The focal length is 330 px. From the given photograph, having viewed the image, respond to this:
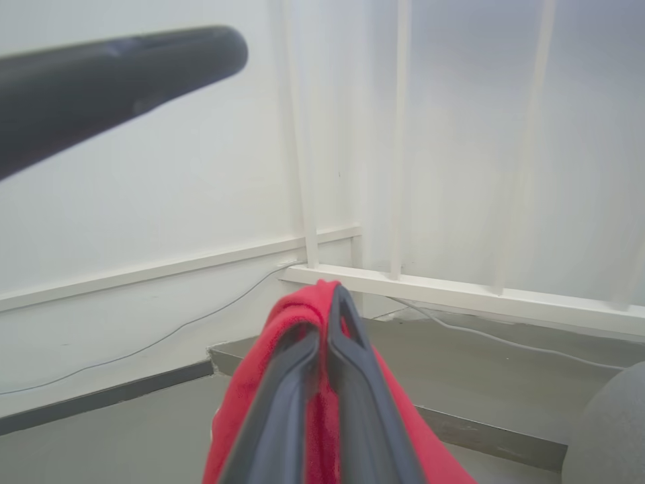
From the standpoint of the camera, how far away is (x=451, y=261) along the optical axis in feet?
3.132

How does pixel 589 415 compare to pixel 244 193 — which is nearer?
pixel 589 415

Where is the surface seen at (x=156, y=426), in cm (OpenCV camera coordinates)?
(-38.5, 42.5, 71.6)

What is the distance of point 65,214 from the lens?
63.1cm

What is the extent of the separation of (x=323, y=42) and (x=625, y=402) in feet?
2.554

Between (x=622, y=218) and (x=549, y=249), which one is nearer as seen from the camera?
(x=622, y=218)

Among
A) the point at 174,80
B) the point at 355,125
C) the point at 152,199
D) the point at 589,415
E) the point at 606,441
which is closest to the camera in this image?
the point at 174,80

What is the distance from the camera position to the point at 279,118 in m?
0.729

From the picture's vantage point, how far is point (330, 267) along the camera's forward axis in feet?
2.641

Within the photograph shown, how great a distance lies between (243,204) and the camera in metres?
0.758

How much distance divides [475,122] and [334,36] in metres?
0.381

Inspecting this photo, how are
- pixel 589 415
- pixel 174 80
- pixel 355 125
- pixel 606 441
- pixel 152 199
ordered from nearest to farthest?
pixel 174 80, pixel 606 441, pixel 589 415, pixel 152 199, pixel 355 125

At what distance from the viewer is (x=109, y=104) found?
0.329 feet

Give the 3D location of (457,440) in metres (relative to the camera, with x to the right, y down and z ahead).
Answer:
(0.269, 0.395, 0.623)

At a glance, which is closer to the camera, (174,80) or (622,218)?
(174,80)

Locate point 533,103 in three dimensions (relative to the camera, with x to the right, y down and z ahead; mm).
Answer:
(321, -211, 518)

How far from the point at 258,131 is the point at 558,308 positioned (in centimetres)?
68.6

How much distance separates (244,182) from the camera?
745 mm

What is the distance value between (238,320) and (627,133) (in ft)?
3.202

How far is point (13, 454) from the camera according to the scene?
0.655 m

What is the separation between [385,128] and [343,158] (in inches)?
5.17

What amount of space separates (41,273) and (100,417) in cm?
37.9

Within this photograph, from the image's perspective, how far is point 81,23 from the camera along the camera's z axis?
1.796ft
